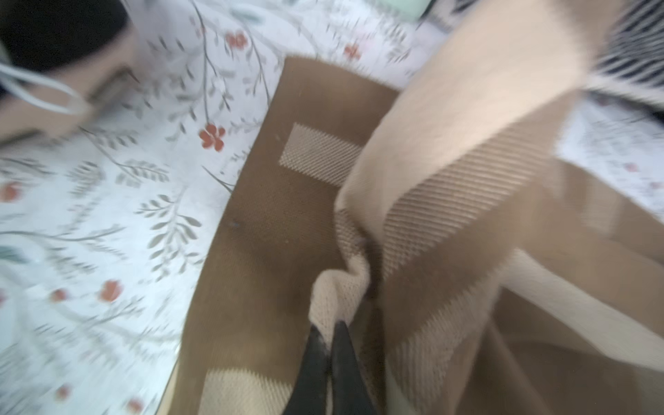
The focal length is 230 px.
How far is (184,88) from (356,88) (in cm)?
12.7

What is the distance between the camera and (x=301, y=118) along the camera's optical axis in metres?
0.174

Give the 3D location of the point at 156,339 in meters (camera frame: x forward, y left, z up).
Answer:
(0.134, 0.100, -0.073)

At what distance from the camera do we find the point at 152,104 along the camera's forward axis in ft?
0.521

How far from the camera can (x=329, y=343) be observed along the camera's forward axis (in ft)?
0.261

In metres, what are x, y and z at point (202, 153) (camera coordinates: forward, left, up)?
(0.158, 0.086, 0.032)

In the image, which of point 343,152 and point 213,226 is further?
point 343,152

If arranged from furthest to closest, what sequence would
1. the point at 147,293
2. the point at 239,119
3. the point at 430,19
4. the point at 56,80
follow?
the point at 430,19 > the point at 239,119 > the point at 147,293 > the point at 56,80

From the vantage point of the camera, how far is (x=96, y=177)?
145 millimetres

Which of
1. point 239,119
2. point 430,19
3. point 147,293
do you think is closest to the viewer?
point 147,293

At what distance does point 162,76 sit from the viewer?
16.4cm

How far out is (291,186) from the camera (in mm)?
162

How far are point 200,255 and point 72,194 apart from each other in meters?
0.084

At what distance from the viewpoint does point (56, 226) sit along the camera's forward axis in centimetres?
13.7

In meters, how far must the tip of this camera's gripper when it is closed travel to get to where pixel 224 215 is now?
0.099

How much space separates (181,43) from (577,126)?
1.128 feet

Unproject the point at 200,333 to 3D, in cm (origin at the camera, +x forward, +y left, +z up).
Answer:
(12.8, 7.1, -6.7)

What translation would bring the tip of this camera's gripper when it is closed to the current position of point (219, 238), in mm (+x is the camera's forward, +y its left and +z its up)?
(51, 70, 30)

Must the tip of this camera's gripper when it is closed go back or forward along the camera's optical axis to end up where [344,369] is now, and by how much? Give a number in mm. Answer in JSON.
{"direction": "back", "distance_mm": 27}

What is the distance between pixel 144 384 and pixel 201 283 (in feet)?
0.187

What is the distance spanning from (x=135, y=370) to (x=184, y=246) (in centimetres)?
6.7

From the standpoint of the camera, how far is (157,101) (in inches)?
6.29

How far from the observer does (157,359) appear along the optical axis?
132 mm

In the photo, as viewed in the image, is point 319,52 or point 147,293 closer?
point 147,293

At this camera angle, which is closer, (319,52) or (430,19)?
(319,52)

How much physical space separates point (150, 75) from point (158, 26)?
0.128ft

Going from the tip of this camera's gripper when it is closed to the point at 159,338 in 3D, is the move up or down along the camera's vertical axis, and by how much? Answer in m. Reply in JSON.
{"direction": "down", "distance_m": 0.022}
